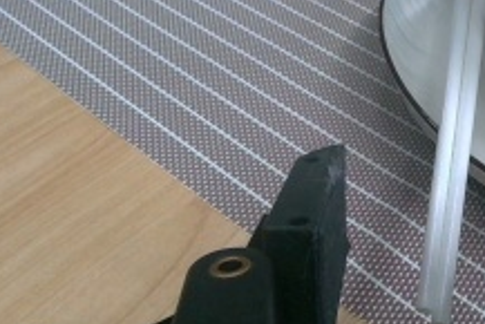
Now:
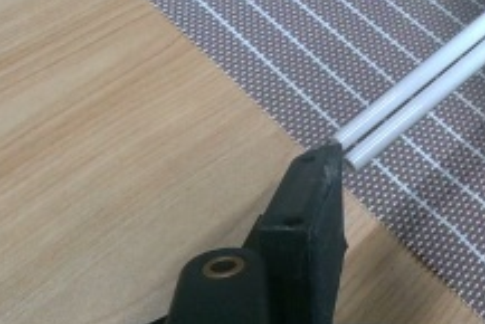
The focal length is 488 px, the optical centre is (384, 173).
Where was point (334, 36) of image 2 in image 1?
[243, 115]
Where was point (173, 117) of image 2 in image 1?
[101, 198]
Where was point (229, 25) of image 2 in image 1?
[149, 116]
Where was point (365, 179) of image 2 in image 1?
hidden
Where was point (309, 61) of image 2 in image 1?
[221, 138]
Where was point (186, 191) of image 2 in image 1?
[114, 259]
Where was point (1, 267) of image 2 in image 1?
out of view
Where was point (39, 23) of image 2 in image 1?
out of view
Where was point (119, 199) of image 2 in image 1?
[53, 275]
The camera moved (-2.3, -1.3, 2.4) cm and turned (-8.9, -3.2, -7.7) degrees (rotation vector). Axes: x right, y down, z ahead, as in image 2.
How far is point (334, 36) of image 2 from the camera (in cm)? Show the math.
Match in image 1: (243, 115)
Lens distortion: small
Corrected for the turn = (243, 115) rotated by (8.9, 3.2, 7.7) degrees = (282, 20)
Parallax in x = 282 - 334 = -52 px
Pixels from centre = 282 - 384 = -102 px
Depth = (focal length × move right - pixels from centre × move ahead) / parallax = (488 × (-2.3) - (-102) × 2.4) / (-52) = (-1122.4 - (-244.8)) / (-52) = -877.6 / (-52) = 16.9 cm
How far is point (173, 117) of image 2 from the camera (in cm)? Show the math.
Match in image 1: (101, 198)
Lens distortion: small
Corrected for the turn = (101, 198) rotated by (8.9, 3.2, 7.7) degrees = (138, 87)
Parallax in x = 138 - 173 = -35 px
Pixels from centre = 138 - 384 = -246 px
Depth = (focal length × move right - pixels from centre × move ahead) / parallax = (488 × (-2.3) - (-246) × 2.4) / (-35) = (-1122.4 - (-590.4)) / (-35) = -532 / (-35) = 15.2 cm
